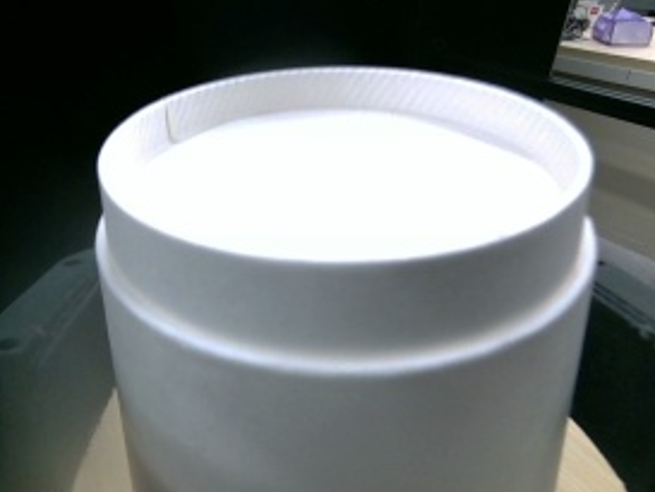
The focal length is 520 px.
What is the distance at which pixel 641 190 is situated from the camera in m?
1.445

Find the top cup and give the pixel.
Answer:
(346, 301)

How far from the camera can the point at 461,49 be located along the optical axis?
1248 millimetres

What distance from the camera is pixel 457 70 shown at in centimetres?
128.1

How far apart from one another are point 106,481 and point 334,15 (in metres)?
1.188

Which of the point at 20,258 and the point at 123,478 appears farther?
the point at 20,258

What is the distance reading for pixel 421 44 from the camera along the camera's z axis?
1250 mm

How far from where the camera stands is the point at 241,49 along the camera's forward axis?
123.0cm

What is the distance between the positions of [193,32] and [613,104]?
2.914ft

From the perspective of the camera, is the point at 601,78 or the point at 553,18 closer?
the point at 553,18

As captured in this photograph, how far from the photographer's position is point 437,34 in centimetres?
124.1

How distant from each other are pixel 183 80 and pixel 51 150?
1.119 ft

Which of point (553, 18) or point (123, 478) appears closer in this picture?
point (123, 478)

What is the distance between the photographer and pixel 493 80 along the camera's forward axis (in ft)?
4.115

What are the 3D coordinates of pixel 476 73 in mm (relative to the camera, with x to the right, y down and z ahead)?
(349, -411, 1266)

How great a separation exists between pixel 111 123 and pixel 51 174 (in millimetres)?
180

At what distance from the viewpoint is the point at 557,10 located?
3.793 ft

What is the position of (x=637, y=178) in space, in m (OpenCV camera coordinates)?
(0.810, -0.178, 1.448)
